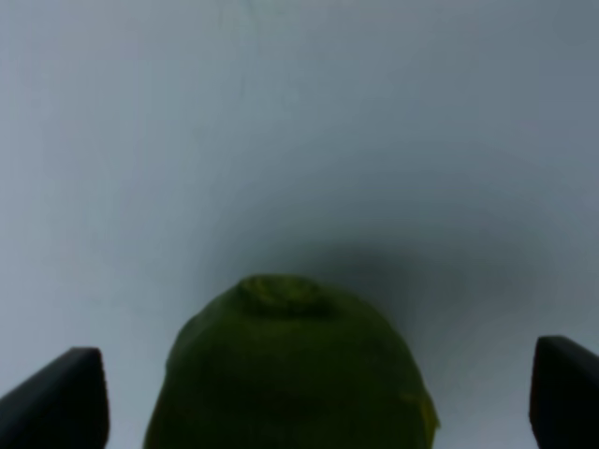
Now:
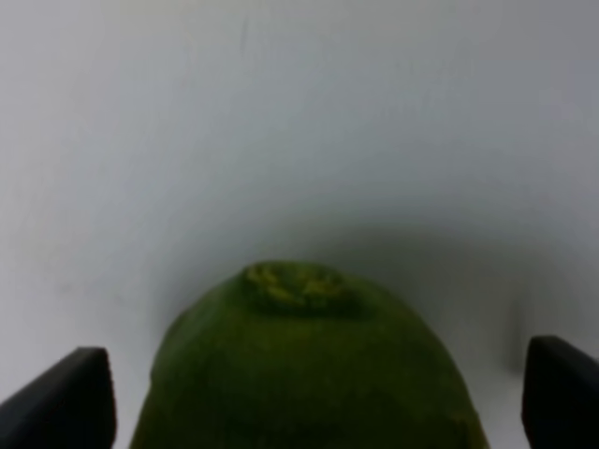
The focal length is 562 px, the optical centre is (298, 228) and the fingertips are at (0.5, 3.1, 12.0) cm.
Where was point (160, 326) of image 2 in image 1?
[177, 327]
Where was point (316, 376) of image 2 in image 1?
[294, 364]
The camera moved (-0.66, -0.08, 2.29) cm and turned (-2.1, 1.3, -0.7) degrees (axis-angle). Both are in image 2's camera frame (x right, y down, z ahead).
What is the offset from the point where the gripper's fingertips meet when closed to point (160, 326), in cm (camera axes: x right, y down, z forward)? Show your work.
Same point in image 1: (177, 327)
Lens distortion: small, but there's too little parallax to triangulate reliably
Estimated depth ~ 14.2 cm
Right of the camera = (x - centre x) * depth / focal length = (160 - 298) * 14.2 / 562 = -3.5 cm
Down from the camera = (y - centre y) * depth / focal length = (326 - 228) * 14.2 / 562 = 2.5 cm
From the fingertips = (right, down, depth) - fingertips = (-3.5, 2.5, 14.2) - (0.5, 3.1, 12.0) = (-4.0, -0.6, 2.2) cm
Between the fingers? no
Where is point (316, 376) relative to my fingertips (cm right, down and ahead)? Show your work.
Same point in image 1: (294, 364)
Lens distortion: small
Without the rotation = (294, 364) rotated by (2.1, -1.3, 0.7) degrees = (280, 342)
Parallax in x = 280 - 316 = -36 px
Pixels from centre = 280 - 298 = -18 px
Depth = (focal length * move right - pixels from centre * move ahead) / parallax = (562 * (-0.66) - (-18) * 2.29) / (-36) = (-370.92 - (-41.22)) / (-36) = -329.7 / (-36) = 9.2 cm
Right of the camera = (x - centre x) * depth / focal length = (316 - 298) * 9.2 / 562 = 0.3 cm
Down from the camera = (y - centre y) * depth / focal length = (376 - 228) * 9.2 / 562 = 2.4 cm
From the fingertips = (right, down, depth) - fingertips = (0.3, 2.4, 9.2) - (0.5, 3.1, 12.0) = (-0.2, -0.7, -2.8) cm
Between the fingers? maybe
